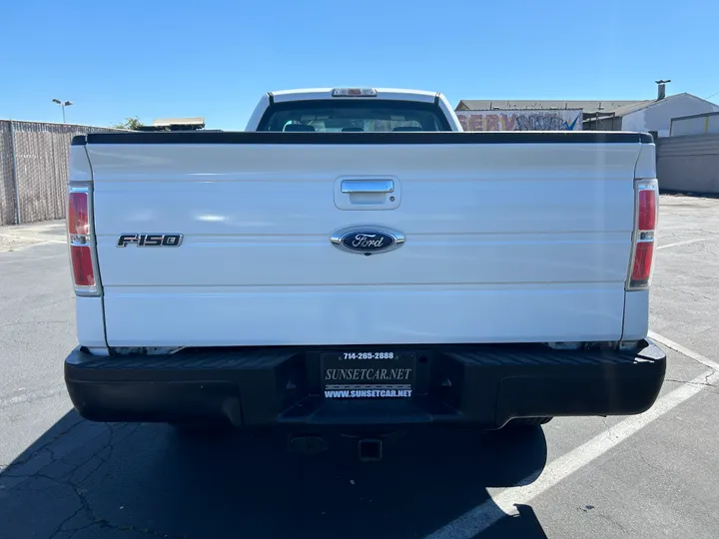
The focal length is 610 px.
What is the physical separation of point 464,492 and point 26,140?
55.9 feet

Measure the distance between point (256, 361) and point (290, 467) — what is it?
4.10 ft

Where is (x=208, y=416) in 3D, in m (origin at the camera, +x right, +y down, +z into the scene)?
(-0.68, 0.66, 2.71)

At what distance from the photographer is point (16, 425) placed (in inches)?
166

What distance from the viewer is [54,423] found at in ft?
14.0

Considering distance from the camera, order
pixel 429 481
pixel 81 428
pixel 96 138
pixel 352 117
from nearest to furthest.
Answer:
pixel 96 138, pixel 429 481, pixel 81 428, pixel 352 117

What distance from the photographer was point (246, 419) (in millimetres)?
2703

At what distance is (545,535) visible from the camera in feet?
9.73

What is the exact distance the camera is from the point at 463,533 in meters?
2.97

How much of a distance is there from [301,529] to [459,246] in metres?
1.62

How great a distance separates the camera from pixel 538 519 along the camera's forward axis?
122 inches

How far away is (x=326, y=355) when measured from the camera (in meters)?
2.77

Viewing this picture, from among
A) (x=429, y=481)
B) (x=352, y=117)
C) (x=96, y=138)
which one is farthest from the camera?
(x=352, y=117)

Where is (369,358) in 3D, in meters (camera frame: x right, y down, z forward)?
(0.05, 0.41, 2.79)

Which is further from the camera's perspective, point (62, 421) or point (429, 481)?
point (62, 421)

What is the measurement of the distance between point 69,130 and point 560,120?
97.0 ft

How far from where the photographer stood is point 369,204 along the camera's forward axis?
2.64 meters

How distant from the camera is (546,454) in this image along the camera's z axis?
381 centimetres

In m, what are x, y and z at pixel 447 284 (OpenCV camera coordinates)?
(0.39, 0.07, 2.70)

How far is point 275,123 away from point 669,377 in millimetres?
4009

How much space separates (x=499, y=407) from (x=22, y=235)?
14765mm

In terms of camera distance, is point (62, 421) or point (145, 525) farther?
point (62, 421)
